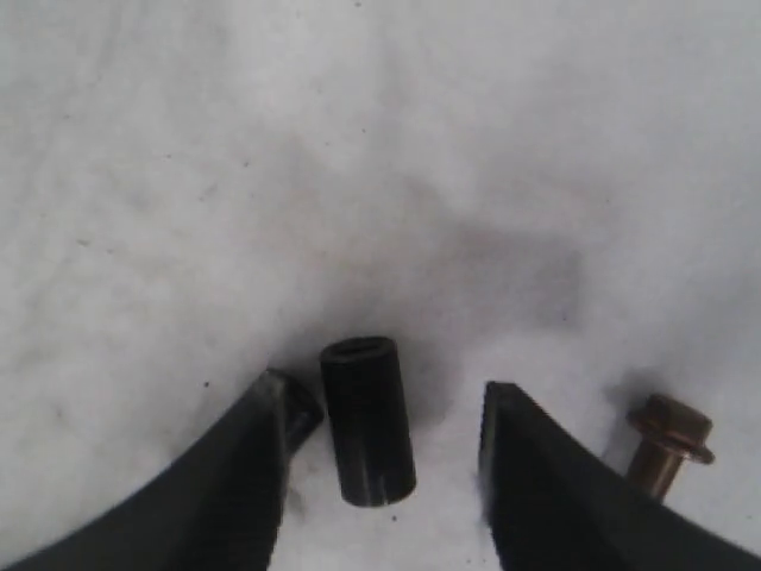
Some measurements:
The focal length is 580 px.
**Would a ruler show the short black cylindrical sleeve as wider than 0.3 inches?
1. Yes 2. No**
1

**How far off is the loose copper-brown hex-headed bolt at (666,444) from the white cloth at (358,143)?
1. 9.1 inches 2. 4.1 inches**
2

**Quick question, how long is the short black cylindrical sleeve?
1. 1.5 inches 2. 2.3 inches**
1

**Estimate depth: the loose copper-brown hex-headed bolt.
1. 3.1 inches 2. 10.4 inches 3. 5.7 inches**
3

**For this image, determine the depth of the white cloth.
1. 5.5 inches 2. 9.6 inches**
1

